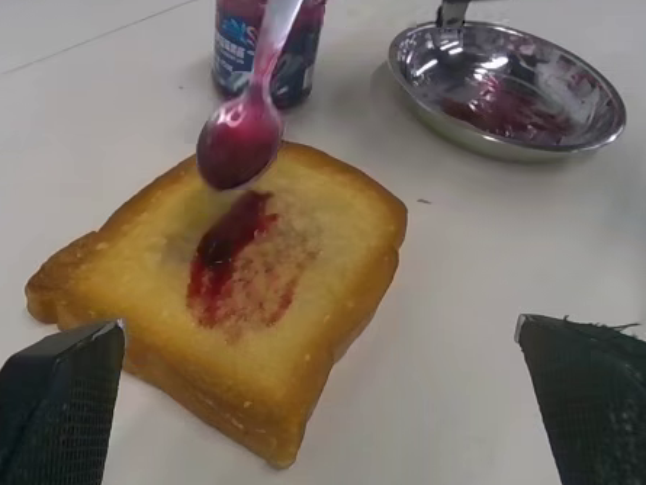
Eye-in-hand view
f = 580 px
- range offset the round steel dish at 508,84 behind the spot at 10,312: 17.8 cm
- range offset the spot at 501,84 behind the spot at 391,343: 15.4 cm
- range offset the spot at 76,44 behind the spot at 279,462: 16.3 cm
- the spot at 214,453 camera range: 18.2 cm
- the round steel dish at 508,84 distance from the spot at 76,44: 26.9 cm
